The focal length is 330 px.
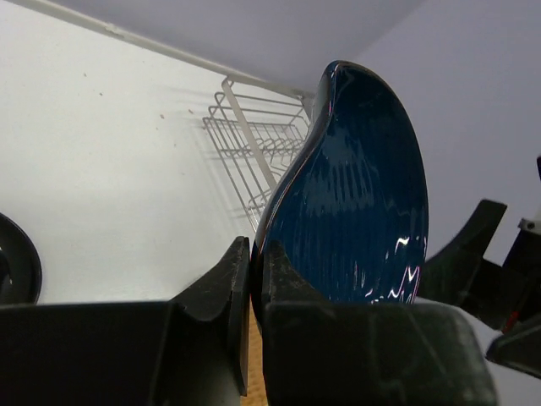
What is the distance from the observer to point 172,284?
1.355ft

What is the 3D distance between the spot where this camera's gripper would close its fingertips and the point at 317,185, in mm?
51

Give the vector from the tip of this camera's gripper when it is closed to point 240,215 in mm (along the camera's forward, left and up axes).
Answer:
(412, 49, 4)

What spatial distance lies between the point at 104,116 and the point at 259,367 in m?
0.400

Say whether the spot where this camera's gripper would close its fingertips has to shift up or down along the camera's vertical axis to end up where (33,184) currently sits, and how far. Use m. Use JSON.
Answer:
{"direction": "up", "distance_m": 0.041}

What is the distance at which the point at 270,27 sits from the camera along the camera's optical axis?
25.93 inches

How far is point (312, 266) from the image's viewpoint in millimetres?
175

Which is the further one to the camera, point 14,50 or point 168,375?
point 14,50

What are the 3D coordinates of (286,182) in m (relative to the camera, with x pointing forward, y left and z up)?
(0.144, -0.006, 0.011)

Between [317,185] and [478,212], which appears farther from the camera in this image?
[478,212]

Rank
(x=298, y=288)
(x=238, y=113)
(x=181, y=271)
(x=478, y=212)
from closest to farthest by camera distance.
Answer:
(x=298, y=288), (x=478, y=212), (x=181, y=271), (x=238, y=113)

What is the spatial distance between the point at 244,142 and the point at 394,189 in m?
0.507

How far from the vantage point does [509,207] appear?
2.184 ft

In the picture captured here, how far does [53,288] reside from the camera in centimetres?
32.1

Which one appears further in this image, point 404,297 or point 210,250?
point 210,250

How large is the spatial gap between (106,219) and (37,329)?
1.310ft

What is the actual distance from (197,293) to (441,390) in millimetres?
66

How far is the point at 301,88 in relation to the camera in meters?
0.897

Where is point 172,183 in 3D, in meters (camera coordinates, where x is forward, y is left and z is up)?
(0.489, 0.148, 0.037)

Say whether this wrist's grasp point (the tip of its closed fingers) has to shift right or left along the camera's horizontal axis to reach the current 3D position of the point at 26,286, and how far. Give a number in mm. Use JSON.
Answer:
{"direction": "left", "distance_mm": 219}

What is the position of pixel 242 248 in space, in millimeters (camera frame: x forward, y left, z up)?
(129, 12, -16)

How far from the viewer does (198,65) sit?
67.4cm

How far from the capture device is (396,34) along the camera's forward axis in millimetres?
798

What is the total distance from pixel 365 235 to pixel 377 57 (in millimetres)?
786

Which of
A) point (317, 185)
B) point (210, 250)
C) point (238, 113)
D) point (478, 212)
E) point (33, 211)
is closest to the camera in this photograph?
point (317, 185)

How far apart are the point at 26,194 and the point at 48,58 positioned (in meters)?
0.212

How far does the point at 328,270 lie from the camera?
179 millimetres
